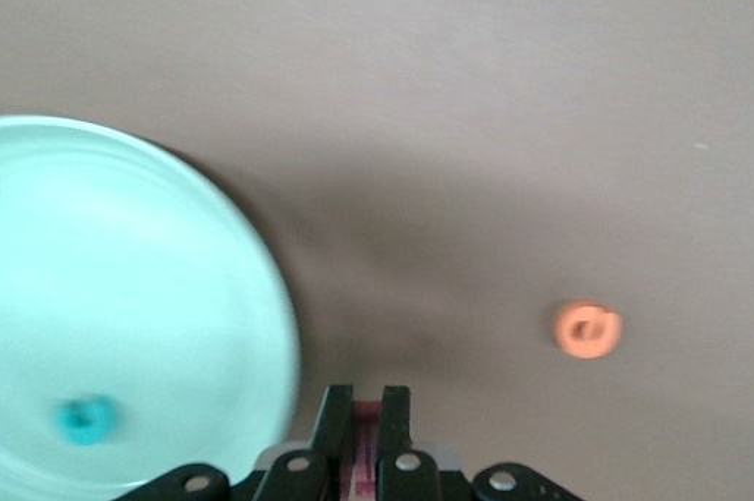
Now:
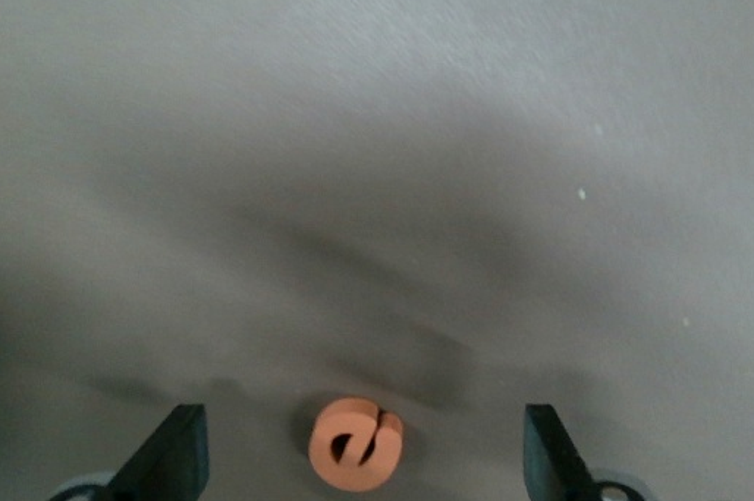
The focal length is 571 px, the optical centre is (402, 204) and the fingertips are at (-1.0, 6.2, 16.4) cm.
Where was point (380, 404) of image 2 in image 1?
[596, 302]
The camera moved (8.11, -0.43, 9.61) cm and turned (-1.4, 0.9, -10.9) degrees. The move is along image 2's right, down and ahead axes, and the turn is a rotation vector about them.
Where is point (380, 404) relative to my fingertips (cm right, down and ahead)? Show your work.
Same point in image 1: (596, 302)
Lens distortion: small
With the camera's turn undone = (596, 302) rotated by (1.4, -0.9, 10.9) degrees = (565, 321)
Parallax in x = 565 − 380 = 185 px
Pixels from centre = 565 − 402 = 163 px
Depth = (focal length × move right − pixels from centre × move ahead) ÷ parallax = (571 × 8.11 − 163 × 9.61) ÷ 185 = (4630.81 − 1566.43) ÷ 185 = 3064.38 ÷ 185 = 16.6 cm
Right of the camera = (x − centre x) × depth ÷ focal length = (380 − 402) × 16.6 ÷ 571 = -0.6 cm
Down from the camera = (y − centre y) × depth ÷ focal length = (404 − 204) × 16.6 ÷ 571 = 5.8 cm
Offset = (right, down, depth) − fingertips = (-0.6, 5.8, 16.6) − (-1.0, 6.2, 16.4) = (0.4, -0.4, 0.2) cm
Between the fingers? yes
